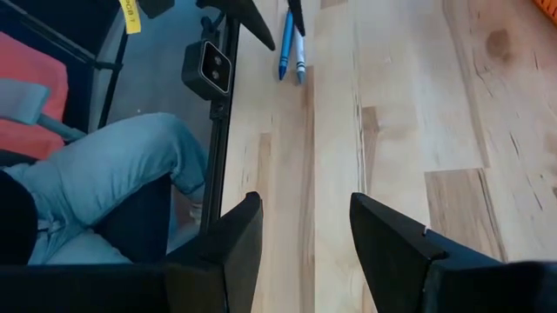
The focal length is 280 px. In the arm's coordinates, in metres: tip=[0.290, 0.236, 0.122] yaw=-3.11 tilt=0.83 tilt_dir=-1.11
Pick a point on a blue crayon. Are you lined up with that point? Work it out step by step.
Blue crayon: pixel (285, 51)
Spot straight below the gripper: (366, 235)
Gap right in the image ≈ -0.062 m
Gap up in the image ≈ 0.190 m
Image right, in the arm's axes = (cos(yaw), sin(yaw)) = (cos(-3.11), sin(-3.11)) = (-1.000, -0.032)
Image up, in the arm's axes = (-sin(yaw), cos(yaw)) = (0.032, -1.000)
Move = gap right × image right + gap up × image up = -0.062 × (-1.000, -0.032) + 0.190 × (0.032, -1.000) = (0.068, -0.188) m
New position = tip + move = (0.290, 0.236) + (0.068, -0.188) = (0.358, 0.048) m
Length of the move = √(0.068² + (-0.188)²) = 0.200 m
Lined up (within 0.02 m)? 0.200 ≥ 0.02, so no
